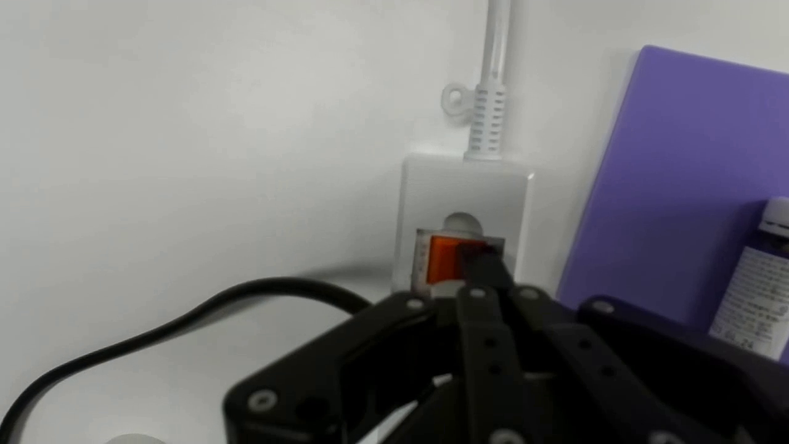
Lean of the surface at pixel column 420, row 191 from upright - 88 deg
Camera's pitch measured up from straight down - 13 deg
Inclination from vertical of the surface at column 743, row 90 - 89 deg
